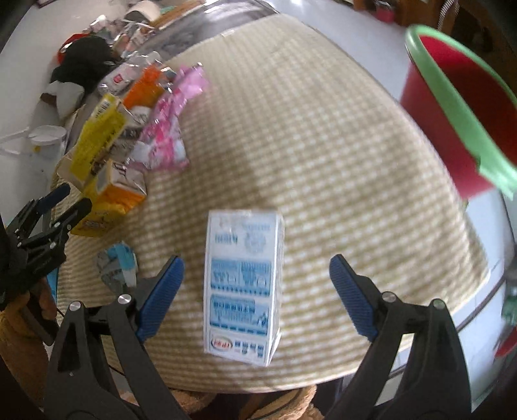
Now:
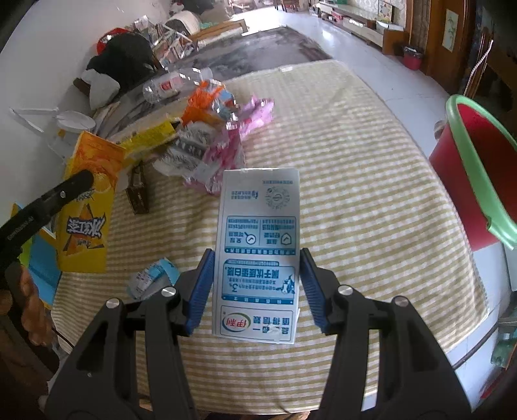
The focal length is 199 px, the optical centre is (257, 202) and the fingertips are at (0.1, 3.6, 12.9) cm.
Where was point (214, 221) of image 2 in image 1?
[159, 197]
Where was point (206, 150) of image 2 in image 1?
[143, 130]
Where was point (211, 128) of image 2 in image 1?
[149, 108]
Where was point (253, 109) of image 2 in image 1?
[183, 78]
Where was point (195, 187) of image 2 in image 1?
[136, 167]
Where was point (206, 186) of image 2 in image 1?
[144, 164]
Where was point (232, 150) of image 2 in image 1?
[168, 124]
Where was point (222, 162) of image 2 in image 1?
[158, 136]
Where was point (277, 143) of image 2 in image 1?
[214, 106]
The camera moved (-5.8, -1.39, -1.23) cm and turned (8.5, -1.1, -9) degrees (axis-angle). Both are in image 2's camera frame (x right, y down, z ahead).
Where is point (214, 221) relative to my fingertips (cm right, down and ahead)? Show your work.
In image 1: (159, 197)
Lens distortion: too large to triangulate
Estimated depth ≈ 21.9 cm
Right of the camera = (x - centre x) * depth / focal length = (214 - 257) * 21.9 / 199 = -4.7 cm
Down from the camera = (y - centre y) * depth / focal length = (221 - 202) * 21.9 / 199 = 2.1 cm
Offset = (right, down, depth) - fingertips = (-4.7, 2.1, 21.9) - (0.1, 3.6, 12.9) = (-4.8, -1.5, 9.0) cm
Between the fingers? no
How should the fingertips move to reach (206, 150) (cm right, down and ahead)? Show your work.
In image 1: (143, 130)
Lens distortion: too large to triangulate
Estimated depth ≈ 22.2 cm
Right of the camera ≈ -5.9 cm
Down from the camera ≈ -6.0 cm
Offset = (right, down, depth) - fingertips = (-5.9, -6.0, 22.2) - (0.1, 3.6, 12.9) = (-6.0, -9.6, 9.3) cm
Between the fingers? no
